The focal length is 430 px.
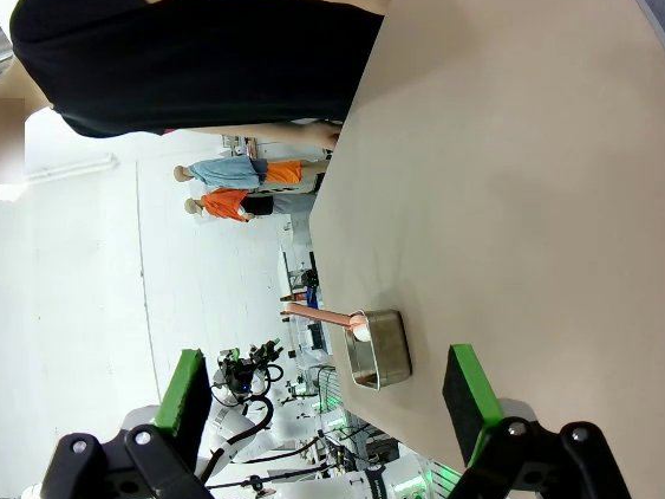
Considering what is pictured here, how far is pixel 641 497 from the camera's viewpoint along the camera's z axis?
0.197 meters

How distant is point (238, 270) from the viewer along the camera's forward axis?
18.121 ft

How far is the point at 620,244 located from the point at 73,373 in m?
5.505

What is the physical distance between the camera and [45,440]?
13.036 feet

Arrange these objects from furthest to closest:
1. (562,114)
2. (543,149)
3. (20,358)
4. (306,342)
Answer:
(20,358) → (306,342) → (543,149) → (562,114)

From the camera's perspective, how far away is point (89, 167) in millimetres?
5169

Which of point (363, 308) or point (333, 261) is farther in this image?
point (333, 261)

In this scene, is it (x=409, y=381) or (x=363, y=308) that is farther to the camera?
(x=363, y=308)

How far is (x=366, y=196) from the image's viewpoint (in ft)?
2.339

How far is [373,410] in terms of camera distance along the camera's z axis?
2.844 ft

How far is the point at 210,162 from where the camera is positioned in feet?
15.815

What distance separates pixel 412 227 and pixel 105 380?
5.133 meters

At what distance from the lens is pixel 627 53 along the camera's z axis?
0.604 feet

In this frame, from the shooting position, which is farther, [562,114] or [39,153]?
[39,153]

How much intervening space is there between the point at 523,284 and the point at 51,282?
5647mm

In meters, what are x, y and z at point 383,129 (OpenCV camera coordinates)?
(0.072, -0.169, 0.588)

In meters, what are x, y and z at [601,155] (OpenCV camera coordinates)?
(0.166, -0.058, 0.225)

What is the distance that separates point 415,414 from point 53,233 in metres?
5.609

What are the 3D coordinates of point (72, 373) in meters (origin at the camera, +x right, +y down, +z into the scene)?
(-3.127, 1.492, 4.370)

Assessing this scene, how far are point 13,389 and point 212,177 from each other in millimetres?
3654

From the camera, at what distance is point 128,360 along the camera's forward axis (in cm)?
471.0

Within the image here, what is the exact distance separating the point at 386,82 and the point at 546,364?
412 mm

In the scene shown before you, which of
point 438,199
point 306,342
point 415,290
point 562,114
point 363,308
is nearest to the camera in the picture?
point 562,114
